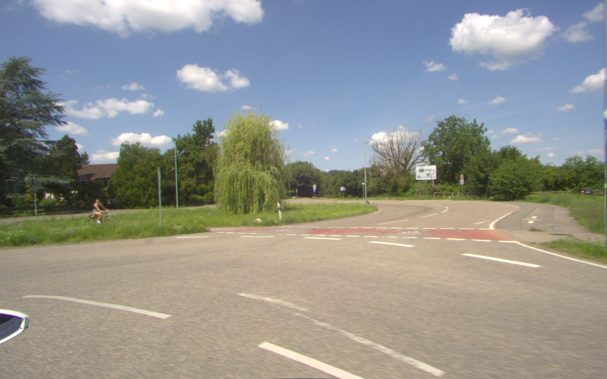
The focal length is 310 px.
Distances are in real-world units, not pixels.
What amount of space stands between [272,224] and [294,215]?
3.29m

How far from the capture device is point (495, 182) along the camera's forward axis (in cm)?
3306

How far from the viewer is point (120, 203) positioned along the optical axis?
42179mm

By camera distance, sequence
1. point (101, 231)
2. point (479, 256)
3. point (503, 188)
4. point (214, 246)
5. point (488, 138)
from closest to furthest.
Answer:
point (479, 256), point (214, 246), point (101, 231), point (503, 188), point (488, 138)

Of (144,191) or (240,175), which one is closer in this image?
(240,175)

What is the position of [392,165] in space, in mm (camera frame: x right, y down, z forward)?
(19537, -6321, 68089)

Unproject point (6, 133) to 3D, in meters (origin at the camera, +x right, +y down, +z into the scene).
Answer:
(-34.68, -6.90, 36.23)

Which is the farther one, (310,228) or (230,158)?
(230,158)

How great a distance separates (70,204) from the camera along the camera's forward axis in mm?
36234

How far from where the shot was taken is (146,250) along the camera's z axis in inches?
379

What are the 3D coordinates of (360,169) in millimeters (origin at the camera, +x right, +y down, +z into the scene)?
(14470, -6417, 78745)

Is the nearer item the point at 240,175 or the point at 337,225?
the point at 337,225

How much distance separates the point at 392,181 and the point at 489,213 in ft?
146

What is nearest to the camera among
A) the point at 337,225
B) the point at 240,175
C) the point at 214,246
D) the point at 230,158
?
the point at 214,246

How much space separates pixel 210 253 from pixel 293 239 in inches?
132

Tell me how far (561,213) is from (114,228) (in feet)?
78.0

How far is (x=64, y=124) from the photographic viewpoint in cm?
3761

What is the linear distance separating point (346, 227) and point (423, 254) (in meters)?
8.17

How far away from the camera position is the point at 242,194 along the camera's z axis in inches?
1041

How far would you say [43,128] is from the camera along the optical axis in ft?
109

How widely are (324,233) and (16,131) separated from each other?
120 feet

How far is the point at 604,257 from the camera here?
6553mm

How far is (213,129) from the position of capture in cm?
5968
